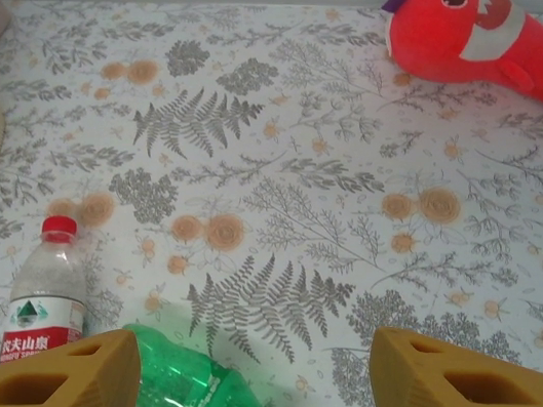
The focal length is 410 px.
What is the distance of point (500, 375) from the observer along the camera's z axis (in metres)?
0.072

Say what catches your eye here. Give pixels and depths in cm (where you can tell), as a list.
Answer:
- green bottle (195, 393): 29.8 cm
- red-capped water bottle (46, 300)
- red fish plush toy (477, 24): 38.8 cm

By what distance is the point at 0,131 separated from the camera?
0.477 meters

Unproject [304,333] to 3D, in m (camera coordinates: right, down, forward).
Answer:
(0.029, 0.117, 0.366)

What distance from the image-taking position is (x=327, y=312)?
37.3cm

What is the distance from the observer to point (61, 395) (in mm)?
63

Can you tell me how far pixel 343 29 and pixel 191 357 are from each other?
1.399ft

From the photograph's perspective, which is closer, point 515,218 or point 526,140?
point 515,218

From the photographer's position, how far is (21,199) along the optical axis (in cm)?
44.5

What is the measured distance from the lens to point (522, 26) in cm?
40.3

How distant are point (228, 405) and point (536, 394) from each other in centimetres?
27.4

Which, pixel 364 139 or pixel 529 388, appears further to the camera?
pixel 364 139

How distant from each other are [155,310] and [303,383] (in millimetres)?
152

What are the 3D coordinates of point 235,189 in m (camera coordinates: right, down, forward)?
(-0.039, -0.015, 0.431)

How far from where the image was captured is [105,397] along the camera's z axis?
0.073 m

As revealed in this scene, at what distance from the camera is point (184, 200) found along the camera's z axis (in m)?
0.430

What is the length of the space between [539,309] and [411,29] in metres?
0.287

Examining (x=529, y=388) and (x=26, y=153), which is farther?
(x=26, y=153)
